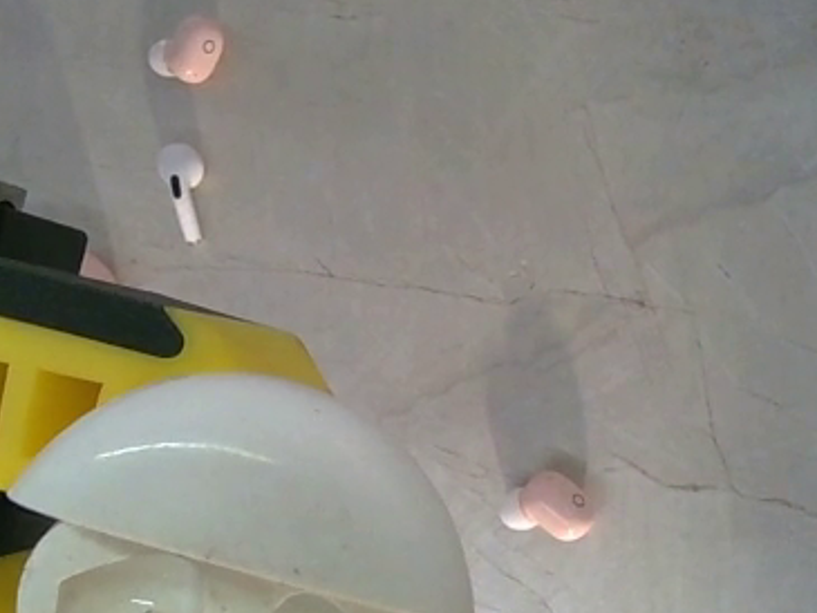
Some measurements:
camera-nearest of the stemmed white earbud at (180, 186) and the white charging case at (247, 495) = The white charging case.
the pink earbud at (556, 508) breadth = 1.0 inches.
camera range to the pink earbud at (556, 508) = 9.9 inches.
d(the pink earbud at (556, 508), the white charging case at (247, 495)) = 7.3 inches.
